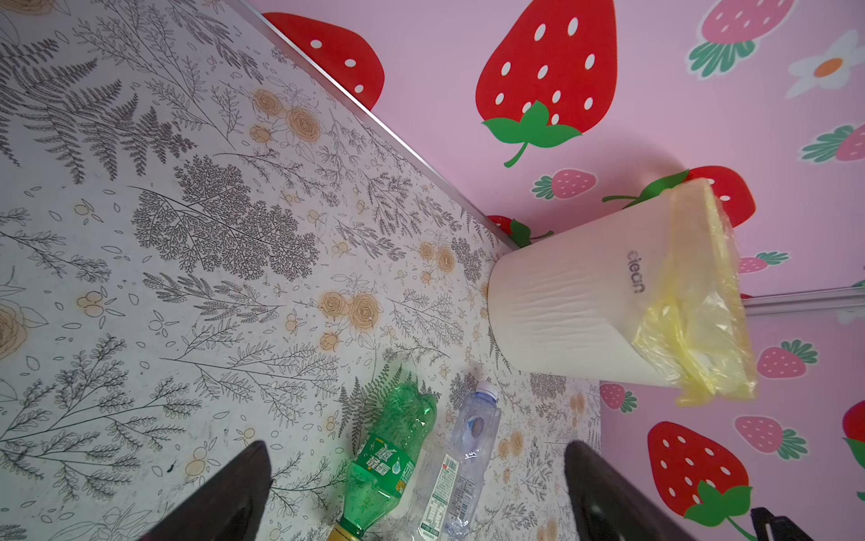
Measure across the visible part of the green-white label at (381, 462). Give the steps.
True size: about 5.5 cm
Endpoints: (361, 451), (409, 479)
Apparent size = sqrt((409 - 361)^2 + (479 - 451)^2) = 56 px
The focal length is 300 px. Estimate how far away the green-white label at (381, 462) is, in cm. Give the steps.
Distance from the camera = focal length * true size / apparent size = 300 * 5.5 / 56 = 29.5 cm
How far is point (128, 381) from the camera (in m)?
0.23
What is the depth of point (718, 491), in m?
0.63
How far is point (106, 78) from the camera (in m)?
0.25
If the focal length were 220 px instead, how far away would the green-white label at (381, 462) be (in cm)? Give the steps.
Distance from the camera = focal length * true size / apparent size = 220 * 5.5 / 56 = 21.6 cm
